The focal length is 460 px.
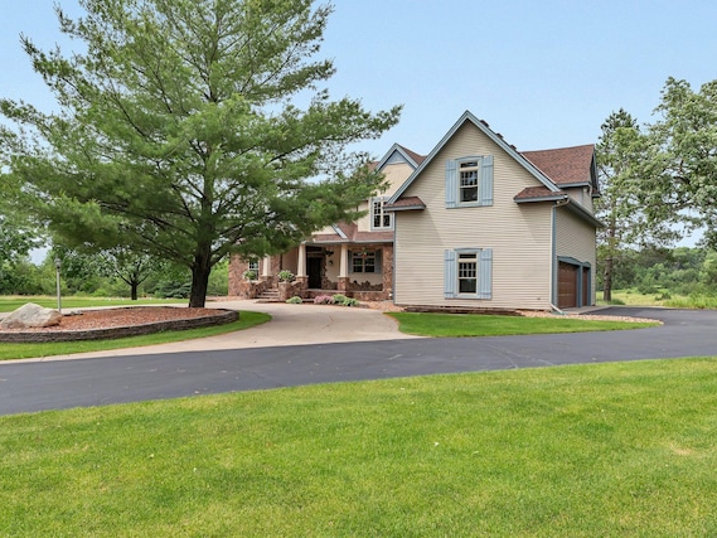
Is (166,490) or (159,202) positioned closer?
(166,490)

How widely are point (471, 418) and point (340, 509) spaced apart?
2.05 metres

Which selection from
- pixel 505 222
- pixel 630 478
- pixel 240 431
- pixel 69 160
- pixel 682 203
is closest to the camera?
pixel 630 478

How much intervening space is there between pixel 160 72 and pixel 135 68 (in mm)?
1170

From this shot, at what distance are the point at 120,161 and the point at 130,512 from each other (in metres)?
11.7

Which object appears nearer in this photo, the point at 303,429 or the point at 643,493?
the point at 643,493

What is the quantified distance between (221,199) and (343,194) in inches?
148

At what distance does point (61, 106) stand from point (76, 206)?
4.54 metres

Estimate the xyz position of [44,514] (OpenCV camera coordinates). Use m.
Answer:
(-1.92, 1.51, 2.78)

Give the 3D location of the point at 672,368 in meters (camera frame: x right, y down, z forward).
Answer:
(4.61, 1.47, 6.93)

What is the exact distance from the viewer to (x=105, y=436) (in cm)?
407

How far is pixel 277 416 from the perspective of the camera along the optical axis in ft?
15.1

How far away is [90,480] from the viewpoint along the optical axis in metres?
3.22

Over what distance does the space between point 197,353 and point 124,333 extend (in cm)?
345

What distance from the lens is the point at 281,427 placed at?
13.9 feet

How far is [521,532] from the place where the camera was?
2.61 metres

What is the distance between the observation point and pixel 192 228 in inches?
531

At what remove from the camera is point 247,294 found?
2620 centimetres

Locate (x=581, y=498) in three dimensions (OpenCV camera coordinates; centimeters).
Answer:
(143, 147, 300)

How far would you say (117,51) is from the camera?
12501 mm

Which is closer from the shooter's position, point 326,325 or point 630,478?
point 630,478

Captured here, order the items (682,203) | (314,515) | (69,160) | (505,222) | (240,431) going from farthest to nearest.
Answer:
(682,203)
(505,222)
(69,160)
(240,431)
(314,515)

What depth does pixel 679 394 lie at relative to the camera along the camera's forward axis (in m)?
5.38
